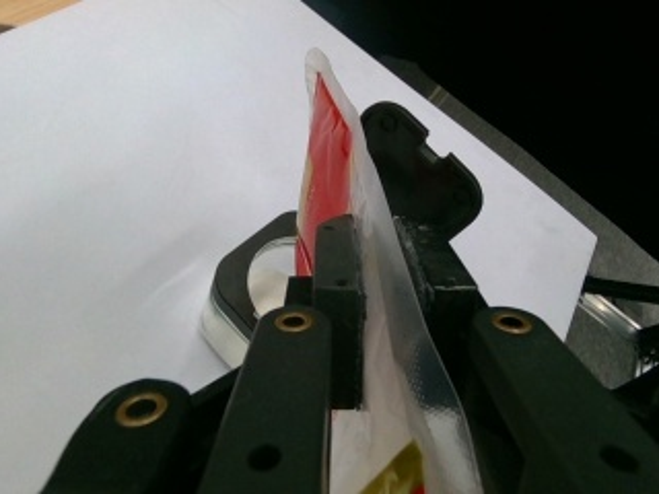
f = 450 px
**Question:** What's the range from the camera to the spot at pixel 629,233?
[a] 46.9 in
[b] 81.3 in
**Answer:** a

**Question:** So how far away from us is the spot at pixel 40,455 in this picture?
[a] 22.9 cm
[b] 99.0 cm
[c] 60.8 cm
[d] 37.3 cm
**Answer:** a

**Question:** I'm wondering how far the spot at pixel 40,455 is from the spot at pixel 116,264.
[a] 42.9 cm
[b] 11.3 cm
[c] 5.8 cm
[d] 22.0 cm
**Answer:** b

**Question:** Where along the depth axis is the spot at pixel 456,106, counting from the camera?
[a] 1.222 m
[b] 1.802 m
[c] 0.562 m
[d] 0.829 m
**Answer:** a

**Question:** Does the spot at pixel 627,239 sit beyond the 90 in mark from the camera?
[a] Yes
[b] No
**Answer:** b

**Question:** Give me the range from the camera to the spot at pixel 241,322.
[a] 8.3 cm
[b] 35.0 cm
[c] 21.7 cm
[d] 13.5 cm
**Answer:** c

